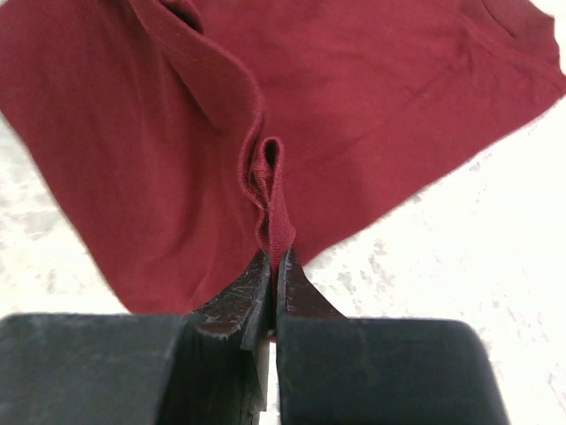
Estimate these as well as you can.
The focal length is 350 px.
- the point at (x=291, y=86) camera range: 26.3 centimeters.
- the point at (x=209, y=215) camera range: 23.1 centimeters.
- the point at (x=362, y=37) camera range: 26.2 centimeters.
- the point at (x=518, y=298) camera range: 29.8 centimeters.
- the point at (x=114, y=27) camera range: 22.9 centimeters.
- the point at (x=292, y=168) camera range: 26.8 centimeters.
